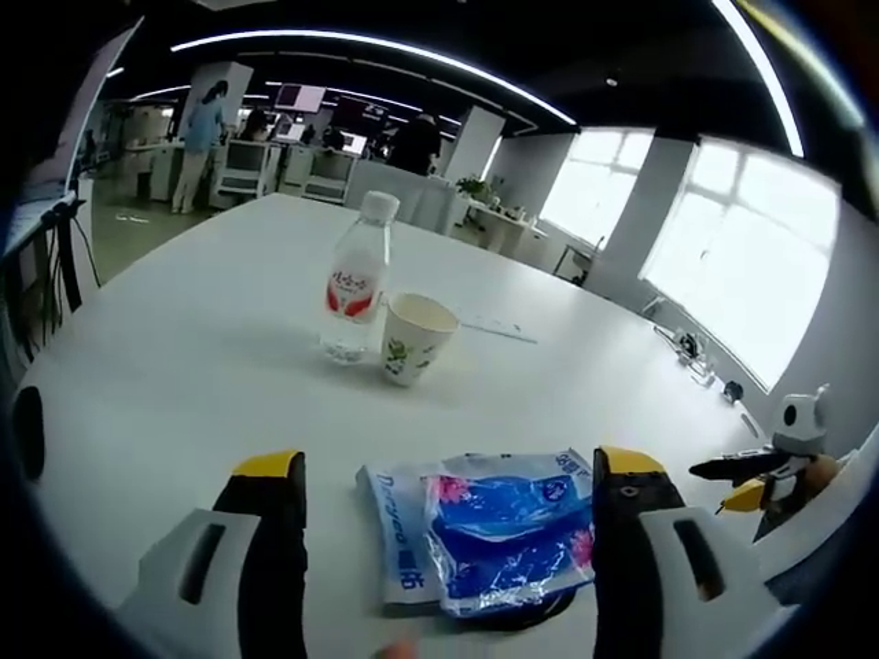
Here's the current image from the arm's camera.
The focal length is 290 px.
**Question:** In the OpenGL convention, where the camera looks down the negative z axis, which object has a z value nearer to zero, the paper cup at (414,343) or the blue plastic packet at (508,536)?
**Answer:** the blue plastic packet

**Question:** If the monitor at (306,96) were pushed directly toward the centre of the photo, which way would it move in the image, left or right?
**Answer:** right

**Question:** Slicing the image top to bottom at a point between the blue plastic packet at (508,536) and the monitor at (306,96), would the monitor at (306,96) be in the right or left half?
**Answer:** left

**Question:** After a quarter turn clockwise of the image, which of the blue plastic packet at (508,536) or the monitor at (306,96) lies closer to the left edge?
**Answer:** the blue plastic packet

